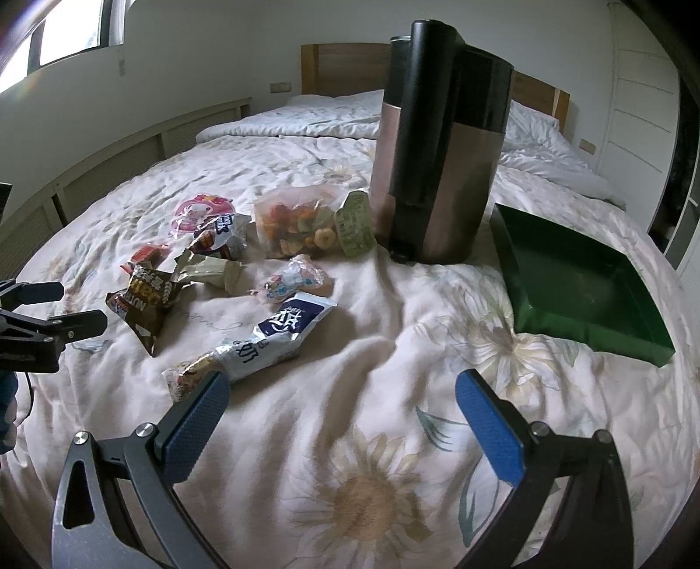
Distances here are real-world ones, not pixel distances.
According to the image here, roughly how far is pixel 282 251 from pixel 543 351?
263mm

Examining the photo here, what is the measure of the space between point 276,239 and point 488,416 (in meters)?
0.23

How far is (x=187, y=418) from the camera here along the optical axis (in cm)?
7.3

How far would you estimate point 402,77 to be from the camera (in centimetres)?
17.6

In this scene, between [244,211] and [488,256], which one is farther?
[244,211]

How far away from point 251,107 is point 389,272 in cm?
212.8

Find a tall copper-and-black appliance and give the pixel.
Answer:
[438, 145]

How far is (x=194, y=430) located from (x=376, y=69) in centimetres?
191.2

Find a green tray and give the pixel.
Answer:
[582, 285]

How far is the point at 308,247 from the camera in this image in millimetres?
262

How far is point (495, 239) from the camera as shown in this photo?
1.008ft

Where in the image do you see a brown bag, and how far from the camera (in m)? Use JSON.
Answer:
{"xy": [147, 298], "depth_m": 0.191}

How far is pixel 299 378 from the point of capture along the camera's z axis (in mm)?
173

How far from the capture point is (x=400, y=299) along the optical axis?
0.23 m

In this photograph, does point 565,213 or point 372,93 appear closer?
point 565,213

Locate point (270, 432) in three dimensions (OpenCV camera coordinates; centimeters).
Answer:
(-4.4, 8.5, 14.7)

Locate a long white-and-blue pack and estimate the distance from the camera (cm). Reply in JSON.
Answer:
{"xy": [258, 342], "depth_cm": 16.7}

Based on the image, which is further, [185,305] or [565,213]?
[565,213]

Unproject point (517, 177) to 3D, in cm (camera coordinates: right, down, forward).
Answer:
(49.2, -32.5, 58.5)

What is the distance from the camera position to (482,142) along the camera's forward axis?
19.4 centimetres

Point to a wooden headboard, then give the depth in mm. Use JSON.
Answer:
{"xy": [341, 66], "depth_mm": 1303}

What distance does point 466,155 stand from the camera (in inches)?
7.94
